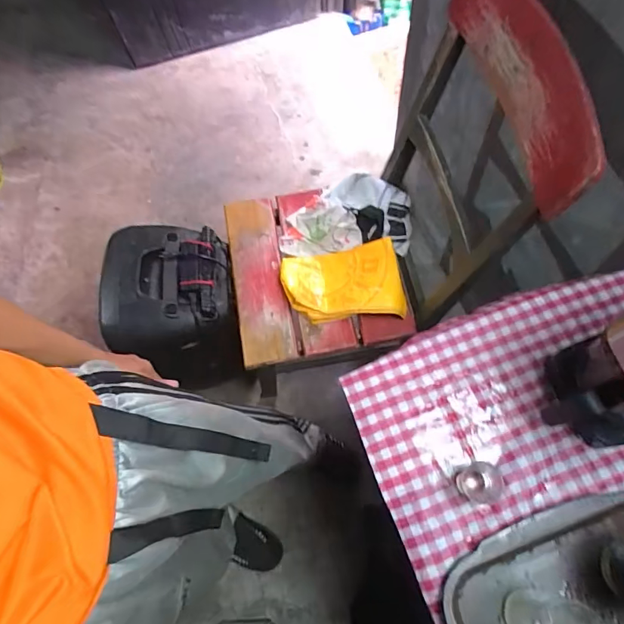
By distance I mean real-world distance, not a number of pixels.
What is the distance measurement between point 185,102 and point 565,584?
5.857ft

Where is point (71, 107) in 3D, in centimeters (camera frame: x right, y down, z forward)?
(-93.9, -80.2, 173.4)

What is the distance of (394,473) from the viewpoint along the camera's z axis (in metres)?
0.55

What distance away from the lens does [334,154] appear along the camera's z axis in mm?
1499

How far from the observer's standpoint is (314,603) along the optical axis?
106.5 cm

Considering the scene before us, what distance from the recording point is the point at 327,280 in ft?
3.05

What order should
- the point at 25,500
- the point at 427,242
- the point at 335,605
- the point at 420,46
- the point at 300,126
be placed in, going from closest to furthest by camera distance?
the point at 25,500 < the point at 420,46 < the point at 335,605 < the point at 427,242 < the point at 300,126

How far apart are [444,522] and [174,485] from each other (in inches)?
12.85

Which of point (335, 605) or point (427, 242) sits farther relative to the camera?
point (427, 242)

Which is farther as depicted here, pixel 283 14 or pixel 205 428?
pixel 283 14

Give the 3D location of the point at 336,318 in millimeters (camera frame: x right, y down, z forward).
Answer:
(52, 14, 885)

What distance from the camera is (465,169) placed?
1011 mm

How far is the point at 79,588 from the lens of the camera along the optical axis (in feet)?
1.11

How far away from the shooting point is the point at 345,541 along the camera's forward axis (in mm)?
1145

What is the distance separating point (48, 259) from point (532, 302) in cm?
149.6

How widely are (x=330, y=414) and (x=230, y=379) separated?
30.2cm

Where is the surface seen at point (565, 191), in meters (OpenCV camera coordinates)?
(0.311, -0.148, 0.514)

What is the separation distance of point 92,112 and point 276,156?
74.2 cm

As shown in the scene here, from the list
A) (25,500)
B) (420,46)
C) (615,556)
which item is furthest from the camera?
(420,46)

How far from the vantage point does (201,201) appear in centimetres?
152.7

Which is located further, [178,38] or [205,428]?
[178,38]

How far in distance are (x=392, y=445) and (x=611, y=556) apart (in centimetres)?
28.6

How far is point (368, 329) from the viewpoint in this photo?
895 mm
